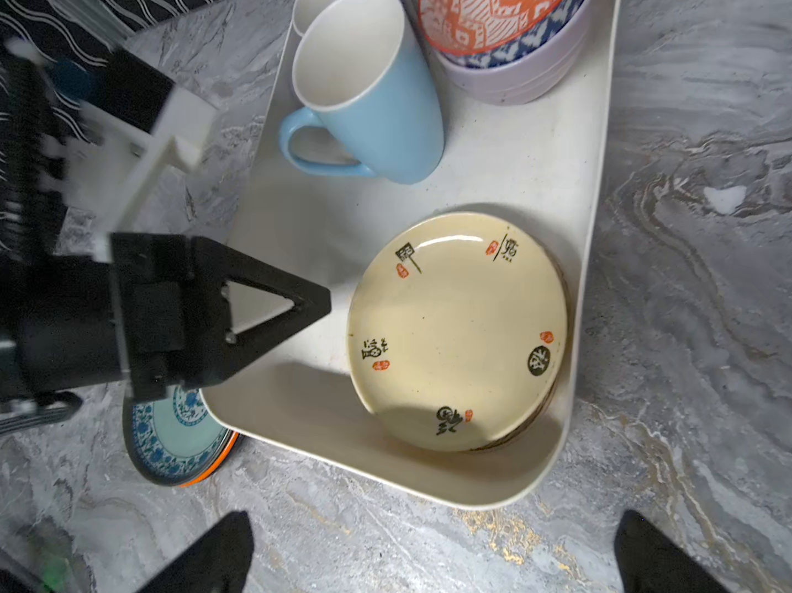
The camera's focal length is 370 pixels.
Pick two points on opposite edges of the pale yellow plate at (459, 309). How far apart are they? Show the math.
Physical span: about 15.3 cm
Edge pixels: (457, 213), (457, 450)
Span in the image = 450 - 213 = 237 px
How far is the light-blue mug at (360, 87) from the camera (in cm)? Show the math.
Physical span: about 9.6 cm
Edge pixels: (293, 81), (436, 95)
Span in the image = sqrt((436 - 293)^2 + (95 - 81)^2) = 144 px
Depth = focal length * physical span / span in the image = 370 * 9.6 / 144 = 24.7 cm
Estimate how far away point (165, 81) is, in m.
0.18
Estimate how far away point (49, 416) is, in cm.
16.6
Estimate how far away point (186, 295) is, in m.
0.17
